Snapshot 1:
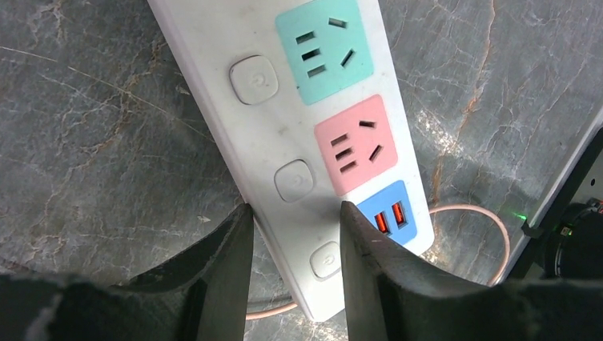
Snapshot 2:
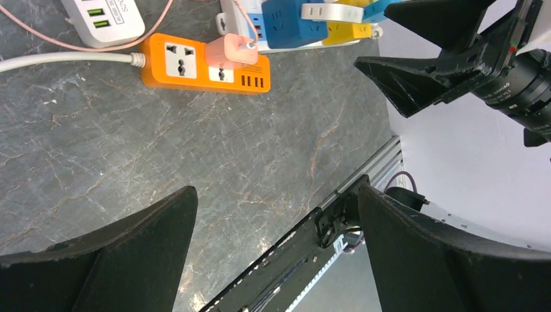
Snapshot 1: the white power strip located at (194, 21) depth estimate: 4.2 inches.
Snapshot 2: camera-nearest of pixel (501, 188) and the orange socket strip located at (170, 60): The orange socket strip located at (170, 60).
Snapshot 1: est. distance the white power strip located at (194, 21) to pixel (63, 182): 3.2 inches.
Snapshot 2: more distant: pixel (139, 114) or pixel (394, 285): Pixel (139, 114).
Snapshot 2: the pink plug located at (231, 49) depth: 11.3 inches.
